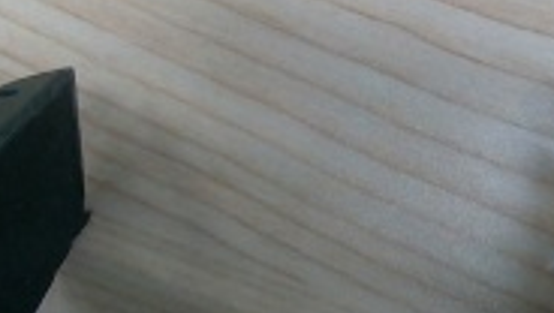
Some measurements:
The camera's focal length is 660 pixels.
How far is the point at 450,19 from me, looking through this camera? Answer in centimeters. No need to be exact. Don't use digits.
Fourteen centimetres.
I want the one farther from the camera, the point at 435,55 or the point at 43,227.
The point at 435,55.
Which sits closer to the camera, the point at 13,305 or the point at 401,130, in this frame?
The point at 13,305.
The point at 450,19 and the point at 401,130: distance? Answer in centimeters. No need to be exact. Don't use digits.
Three centimetres.
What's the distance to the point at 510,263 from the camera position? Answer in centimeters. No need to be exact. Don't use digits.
Thirteen centimetres.
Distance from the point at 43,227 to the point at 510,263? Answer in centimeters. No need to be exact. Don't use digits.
Nine centimetres.
